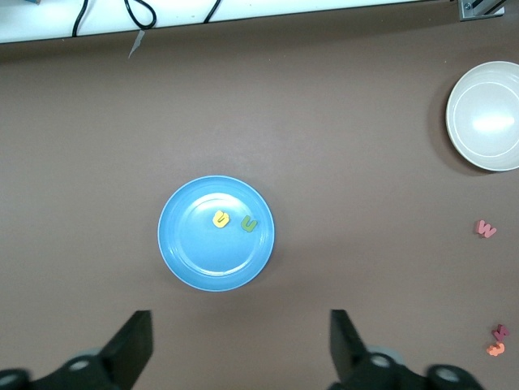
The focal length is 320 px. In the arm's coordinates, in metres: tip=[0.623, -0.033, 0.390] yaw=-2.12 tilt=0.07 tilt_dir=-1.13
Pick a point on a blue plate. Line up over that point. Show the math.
Blue plate: at (213, 255)
Spot straight below the gripper: (248, 228)
Error right in the picture ≈ -0.061 m
Error up in the picture ≈ -0.046 m
Picture right, in the arm's axes = (cos(yaw), sin(yaw)) = (cos(-2.12), sin(-2.12)) = (-0.522, -0.853)
Picture up, in the arm's axes = (-sin(yaw), cos(yaw)) = (0.853, -0.522)
Move = error right · picture right + error up · picture up = -0.061 · (-0.522, -0.853) + (-0.046) · (0.853, -0.522) = (-0.007, 0.076) m
Goal = tip + move = (0.623, -0.033) + (-0.007, 0.076) = (0.616, 0.043) m
Length of the move = √((-0.007)² + 0.076²) = 0.076 m
Lined up to begin with (within 0.02 m)? 0.076 ≥ 0.02, so no
